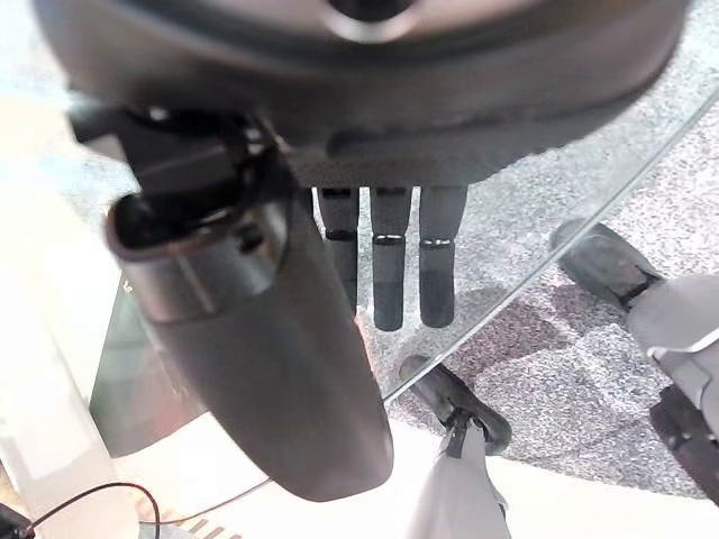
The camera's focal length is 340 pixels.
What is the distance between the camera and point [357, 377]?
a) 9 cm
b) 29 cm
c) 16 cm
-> a)
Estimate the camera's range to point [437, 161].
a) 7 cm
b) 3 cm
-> a)
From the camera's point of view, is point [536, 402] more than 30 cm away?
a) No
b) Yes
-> b)
